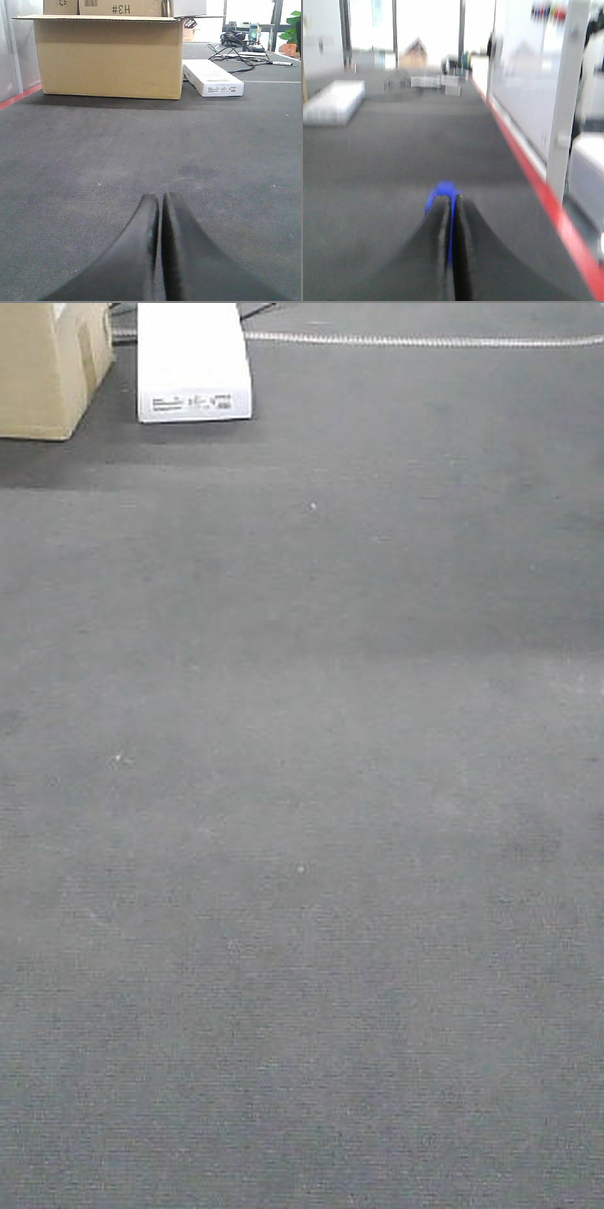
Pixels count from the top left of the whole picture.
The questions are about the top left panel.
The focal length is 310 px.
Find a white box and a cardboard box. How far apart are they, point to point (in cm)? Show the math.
White box: at (213, 78), depth: about 110.4 cm
Cardboard box: at (109, 56), depth: about 95.9 cm
Offset across the image: about 34.5 cm
Depth offset = 110.4 - 95.9 = 14.5 cm
Straight-line distance = sqrt(offset across the image^2 + depth offset^2) = sqrt(34.5^2 + 14.5^2) = 37.4 cm
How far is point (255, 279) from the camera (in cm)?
7.0
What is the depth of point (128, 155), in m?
0.599
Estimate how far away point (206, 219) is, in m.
0.411
